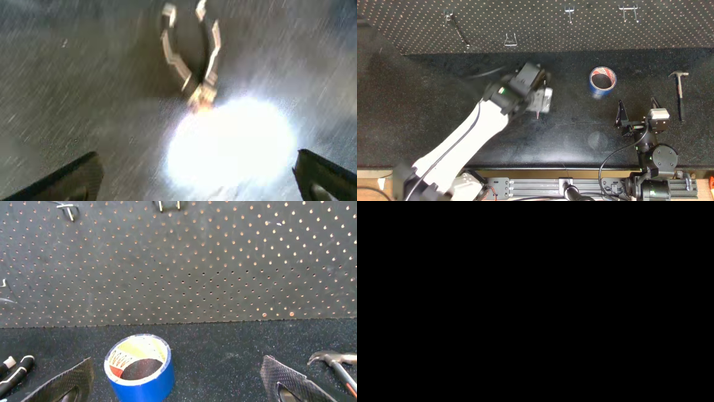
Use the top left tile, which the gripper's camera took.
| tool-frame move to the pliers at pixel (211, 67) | right by 1.0 cm, then up by 0.1 cm, then forward by 13.3 cm |
